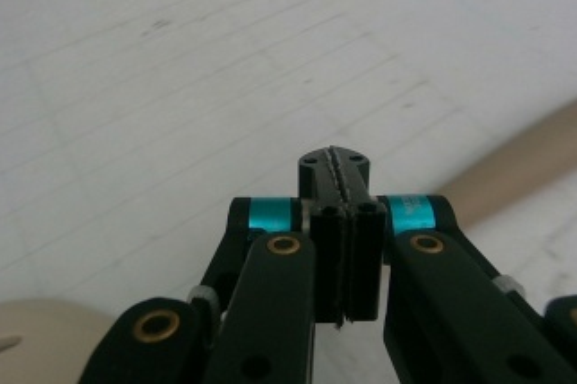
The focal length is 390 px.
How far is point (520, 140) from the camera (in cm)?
15.3
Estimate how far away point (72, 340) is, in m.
0.096
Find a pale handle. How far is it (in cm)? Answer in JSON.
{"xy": [576, 133], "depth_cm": 15.4}
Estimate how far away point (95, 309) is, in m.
0.114
